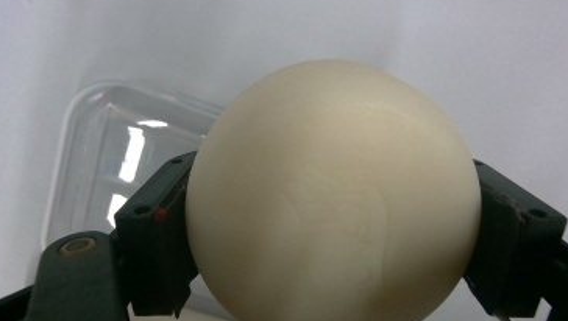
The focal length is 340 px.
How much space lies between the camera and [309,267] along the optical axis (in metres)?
0.072

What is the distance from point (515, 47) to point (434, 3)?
0.041m

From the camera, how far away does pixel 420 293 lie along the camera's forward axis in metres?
0.075

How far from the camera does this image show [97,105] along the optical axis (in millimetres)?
157

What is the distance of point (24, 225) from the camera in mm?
174

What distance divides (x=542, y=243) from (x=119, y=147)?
0.534 ft

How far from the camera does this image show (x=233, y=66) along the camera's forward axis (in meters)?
0.152

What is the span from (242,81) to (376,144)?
0.099 m

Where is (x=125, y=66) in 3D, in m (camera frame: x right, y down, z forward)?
(-0.071, -0.042, 0.153)

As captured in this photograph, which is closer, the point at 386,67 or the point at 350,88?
the point at 350,88

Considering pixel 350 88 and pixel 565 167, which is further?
pixel 565 167

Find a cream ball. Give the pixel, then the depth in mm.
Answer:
(334, 203), 70 mm

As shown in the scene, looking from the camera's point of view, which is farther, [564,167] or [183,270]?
[564,167]

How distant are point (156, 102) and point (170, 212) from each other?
0.315ft

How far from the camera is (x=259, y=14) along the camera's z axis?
14.6 cm

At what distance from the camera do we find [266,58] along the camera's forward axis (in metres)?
0.151

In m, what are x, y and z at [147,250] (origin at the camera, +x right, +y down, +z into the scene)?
(-0.028, 0.019, 0.070)

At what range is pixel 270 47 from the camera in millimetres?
149
